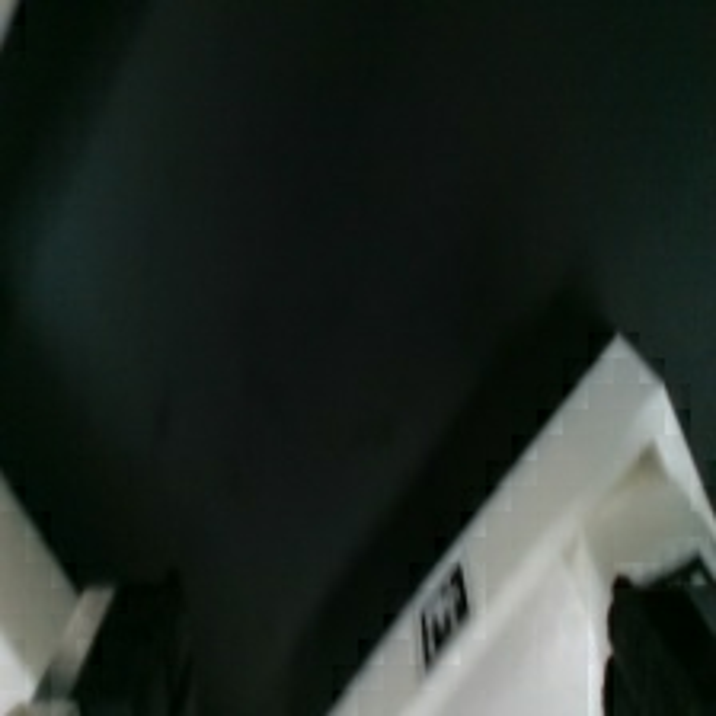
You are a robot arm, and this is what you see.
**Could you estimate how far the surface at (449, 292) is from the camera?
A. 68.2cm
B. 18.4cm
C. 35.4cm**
B

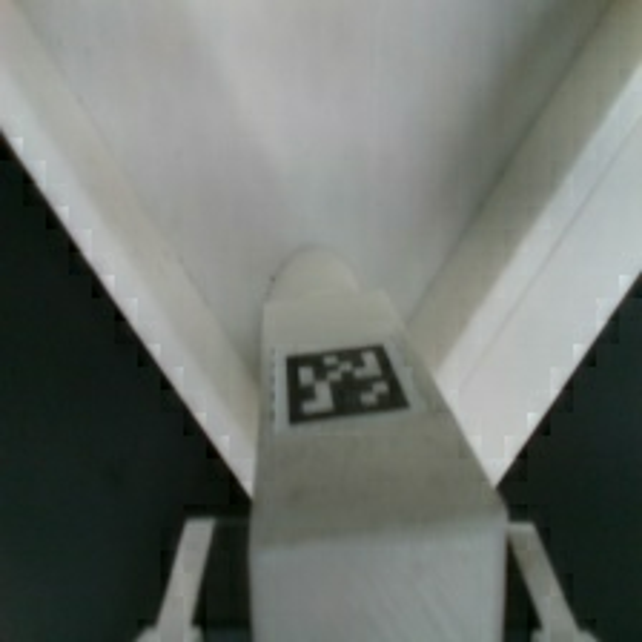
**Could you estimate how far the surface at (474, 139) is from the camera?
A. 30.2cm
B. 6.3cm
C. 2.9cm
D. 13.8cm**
D

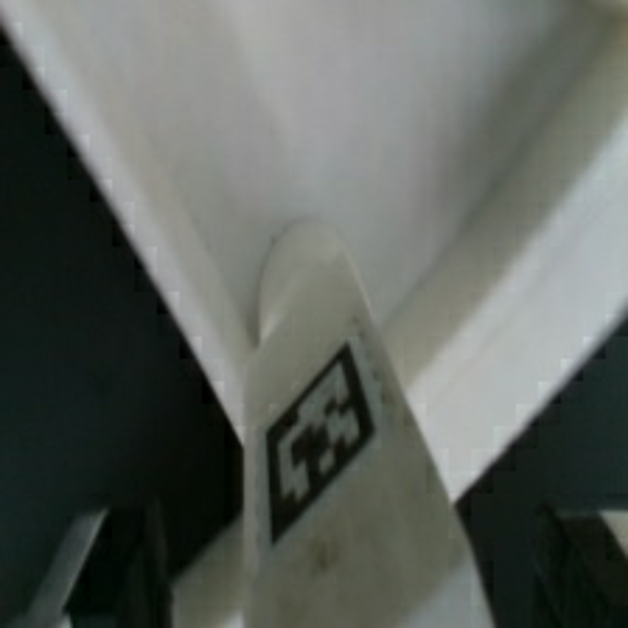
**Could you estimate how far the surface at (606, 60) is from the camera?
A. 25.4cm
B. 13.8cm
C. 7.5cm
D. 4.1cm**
B

